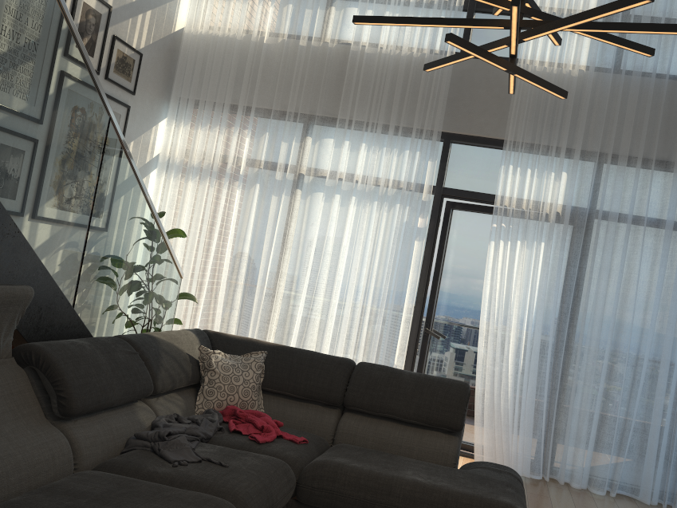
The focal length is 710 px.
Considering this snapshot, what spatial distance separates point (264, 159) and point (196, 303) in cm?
132

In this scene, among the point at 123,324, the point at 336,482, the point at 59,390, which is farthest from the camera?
the point at 123,324

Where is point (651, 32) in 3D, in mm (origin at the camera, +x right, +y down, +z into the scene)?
(969, -687, 2162)

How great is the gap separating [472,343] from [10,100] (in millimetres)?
4026

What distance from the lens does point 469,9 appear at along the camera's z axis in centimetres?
568

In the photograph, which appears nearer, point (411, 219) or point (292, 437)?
point (292, 437)

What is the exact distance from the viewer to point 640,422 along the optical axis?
5082 mm

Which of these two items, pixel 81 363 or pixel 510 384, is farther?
pixel 510 384

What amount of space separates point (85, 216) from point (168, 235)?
237cm

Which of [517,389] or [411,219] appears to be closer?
[517,389]

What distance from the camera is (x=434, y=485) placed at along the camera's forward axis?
3010 millimetres

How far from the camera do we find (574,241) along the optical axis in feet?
16.8

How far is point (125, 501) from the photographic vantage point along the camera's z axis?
224cm

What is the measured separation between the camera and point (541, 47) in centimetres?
530

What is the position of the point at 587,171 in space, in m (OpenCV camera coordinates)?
(1.82, -0.60, 5.13)

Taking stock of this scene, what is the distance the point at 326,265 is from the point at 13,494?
11.9 ft

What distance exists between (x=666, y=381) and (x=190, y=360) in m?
3.33

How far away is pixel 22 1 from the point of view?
104 inches

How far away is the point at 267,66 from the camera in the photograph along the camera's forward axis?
18.9 ft

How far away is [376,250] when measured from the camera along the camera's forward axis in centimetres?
564

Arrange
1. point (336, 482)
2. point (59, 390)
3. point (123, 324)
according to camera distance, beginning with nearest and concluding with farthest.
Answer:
point (59, 390)
point (336, 482)
point (123, 324)

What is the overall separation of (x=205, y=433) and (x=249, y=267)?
266 centimetres

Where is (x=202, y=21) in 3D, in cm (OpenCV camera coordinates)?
(-115, -197, 601)
